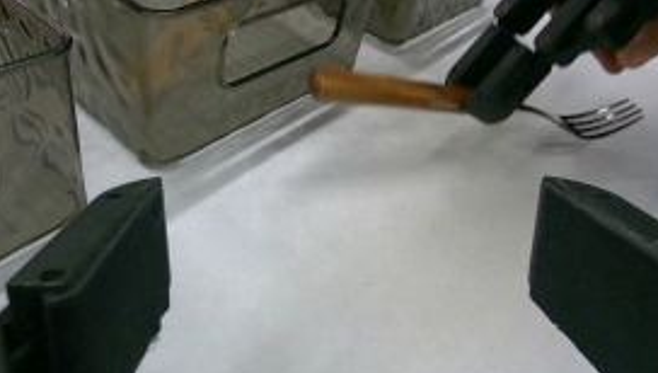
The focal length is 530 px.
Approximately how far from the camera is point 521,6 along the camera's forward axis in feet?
0.853

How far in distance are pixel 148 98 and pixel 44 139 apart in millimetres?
48

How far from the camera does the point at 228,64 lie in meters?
0.299

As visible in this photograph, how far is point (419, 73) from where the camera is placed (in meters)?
0.340

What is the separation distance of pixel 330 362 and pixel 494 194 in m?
0.131

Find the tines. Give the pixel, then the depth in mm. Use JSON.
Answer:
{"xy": [601, 119], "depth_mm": 346}

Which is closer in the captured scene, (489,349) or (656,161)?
(489,349)

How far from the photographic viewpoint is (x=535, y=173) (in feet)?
0.952

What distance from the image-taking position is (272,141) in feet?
0.857

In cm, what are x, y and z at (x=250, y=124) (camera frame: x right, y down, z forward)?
(-4.0, -3.2, 26.6)

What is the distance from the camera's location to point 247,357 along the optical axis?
179 mm

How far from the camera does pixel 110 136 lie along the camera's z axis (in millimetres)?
239

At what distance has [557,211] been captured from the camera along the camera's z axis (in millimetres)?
91

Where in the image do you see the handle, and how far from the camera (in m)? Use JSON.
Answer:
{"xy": [378, 90], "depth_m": 0.242}

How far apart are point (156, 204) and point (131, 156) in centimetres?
15.4

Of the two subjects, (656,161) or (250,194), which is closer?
(250,194)

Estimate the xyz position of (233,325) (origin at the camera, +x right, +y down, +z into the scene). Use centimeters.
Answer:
(-3.4, 4.9, 18.6)

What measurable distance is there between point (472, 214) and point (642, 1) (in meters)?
0.112
